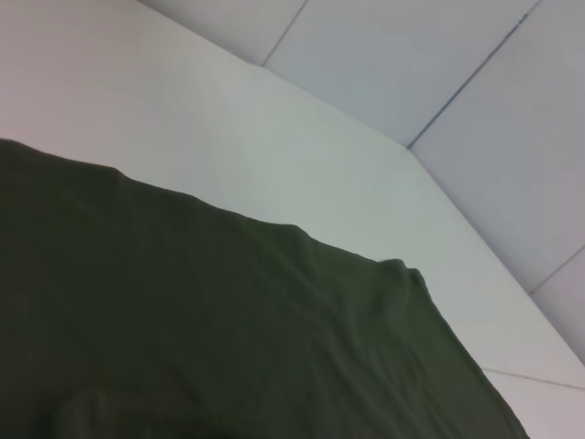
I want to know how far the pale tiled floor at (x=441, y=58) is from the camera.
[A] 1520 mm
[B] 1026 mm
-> B
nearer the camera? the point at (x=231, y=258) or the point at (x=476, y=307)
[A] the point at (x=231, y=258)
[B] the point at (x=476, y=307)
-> A
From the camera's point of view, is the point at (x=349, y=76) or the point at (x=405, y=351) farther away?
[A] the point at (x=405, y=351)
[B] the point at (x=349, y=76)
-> B
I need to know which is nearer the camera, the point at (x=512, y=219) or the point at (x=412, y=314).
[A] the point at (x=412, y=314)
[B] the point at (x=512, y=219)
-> A
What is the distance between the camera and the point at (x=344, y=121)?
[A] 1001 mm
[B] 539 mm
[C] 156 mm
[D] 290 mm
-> A
